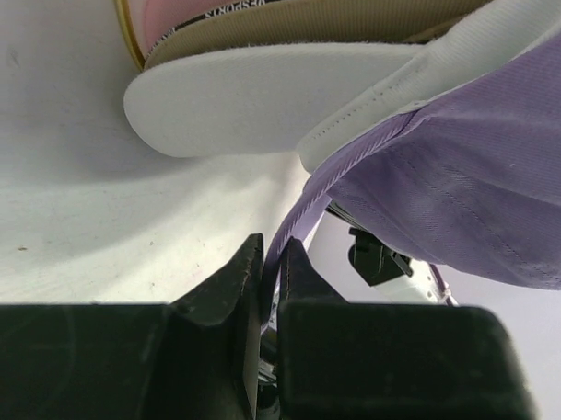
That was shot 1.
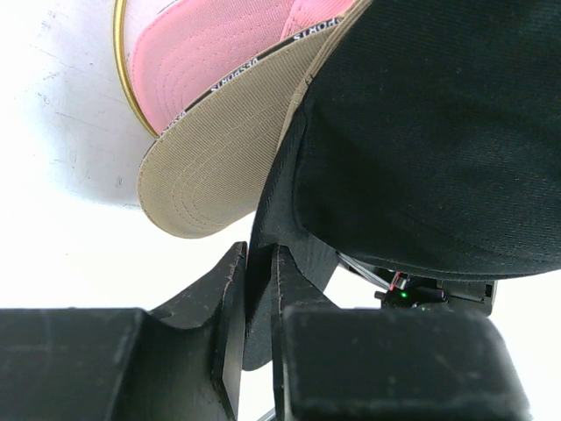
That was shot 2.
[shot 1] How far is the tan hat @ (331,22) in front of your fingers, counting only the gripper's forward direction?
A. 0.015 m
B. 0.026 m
B. 0.026 m

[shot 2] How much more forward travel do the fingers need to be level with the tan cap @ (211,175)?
0.022 m.

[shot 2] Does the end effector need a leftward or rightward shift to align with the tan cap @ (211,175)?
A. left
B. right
A. left

